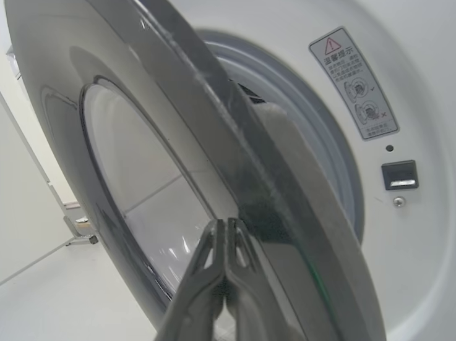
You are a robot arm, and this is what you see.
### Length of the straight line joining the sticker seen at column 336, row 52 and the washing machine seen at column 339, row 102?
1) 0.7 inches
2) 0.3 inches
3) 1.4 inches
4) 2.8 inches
3

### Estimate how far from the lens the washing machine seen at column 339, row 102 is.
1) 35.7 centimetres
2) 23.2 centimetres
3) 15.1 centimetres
2

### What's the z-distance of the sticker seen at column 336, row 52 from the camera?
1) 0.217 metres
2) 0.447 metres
1

